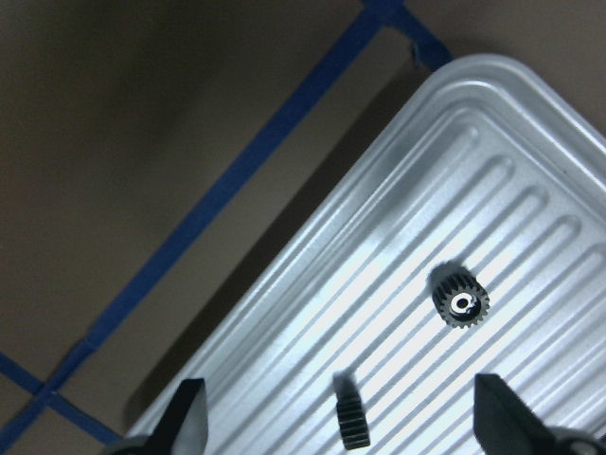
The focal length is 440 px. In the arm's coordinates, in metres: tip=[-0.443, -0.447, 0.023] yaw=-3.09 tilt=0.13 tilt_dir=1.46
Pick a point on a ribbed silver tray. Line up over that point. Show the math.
Ribbed silver tray: pixel (312, 314)
Where the gripper would land: (332, 326)
Offset right in the picture: about -0.009 m
Offset up in the picture: about 0.006 m
Picture right, in the arm's axes = (cos(yaw), sin(yaw)) = (cos(-3.09), sin(-3.09)) = (-0.999, -0.052)
Picture up, in the arm's axes = (-sin(yaw), cos(yaw)) = (0.052, -0.999)
Move = offset right * picture right + offset up * picture up = -0.009 * (-0.999, -0.052) + 0.006 * (0.052, -0.999) = (0.009, -0.006) m
Target = tip + move = (-0.443, -0.447) + (0.009, -0.006) = (-0.434, -0.453) m
Length of the move = sqrt(0.009^2 + (-0.006)^2) = 0.011 m
Lined up to begin with (within 0.02 m)? 0.011 < 0.02, so yes
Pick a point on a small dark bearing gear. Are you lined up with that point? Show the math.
Small dark bearing gear: pixel (459, 303)
Where the gripper would land: (332, 326)
Offset right in the picture: about 0.057 m
Offset up in the picture: about 0.013 m
Picture right, in the arm's axes = (cos(yaw), sin(yaw)) = (cos(-3.09), sin(-3.09)) = (-0.999, -0.052)
Picture up, in the arm's axes = (-sin(yaw), cos(yaw)) = (0.052, -0.999)
Move = offset right * picture right + offset up * picture up = 0.057 * (-0.999, -0.052) + 0.013 * (0.052, -0.999) = (-0.056, -0.016) m
Target = tip + move = (-0.443, -0.447) + (-0.056, -0.016) = (-0.499, -0.463) m
Length of the move = sqrt((-0.056)^2 + (-0.016)^2) = 0.058 m
Lined up (within 0.02 m)? 0.058 >= 0.02, so no
